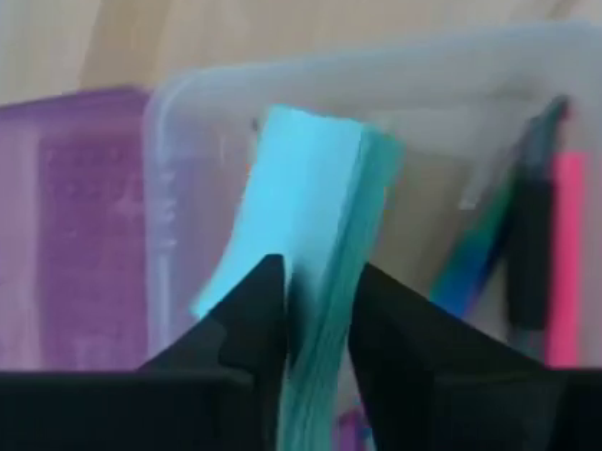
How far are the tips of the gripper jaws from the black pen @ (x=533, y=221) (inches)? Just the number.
2.6

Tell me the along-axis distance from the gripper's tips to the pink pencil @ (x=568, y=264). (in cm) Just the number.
1.6

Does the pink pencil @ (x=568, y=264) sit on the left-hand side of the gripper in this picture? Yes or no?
no

